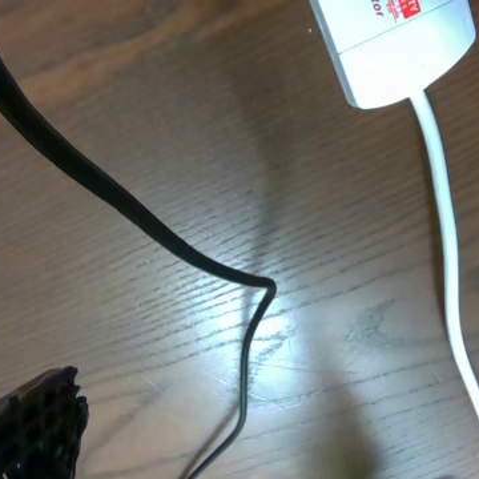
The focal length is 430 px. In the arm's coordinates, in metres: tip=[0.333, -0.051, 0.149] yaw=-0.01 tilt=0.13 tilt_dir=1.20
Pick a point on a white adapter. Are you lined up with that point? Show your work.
White adapter: pixel (399, 40)
Spot straight below the gripper: (264, 215)
Gap right in the image ≈ 0.060 m
Gap up in the image ≈ 0.089 m
Image right, in the arm's axes = (cos(yaw), sin(yaw)) = (cos(-0.01), sin(-0.01)) = (1.000, -0.010)
Image up, in the arm's axes = (-sin(yaw), cos(yaw)) = (0.010, 1.000)
Move = gap right × image right + gap up × image up = 0.060 × (1.000, -0.010) + 0.089 × (0.010, 1.000) = (0.061, 0.088) m
Goal = tip + move = (0.333, -0.051) + (0.061, 0.088) = (0.394, 0.037) m
Length of the move = √(0.061² + 0.088²) = 0.107 m
Lined up (within 0.02 m)? 0.107 ≥ 0.02, so no
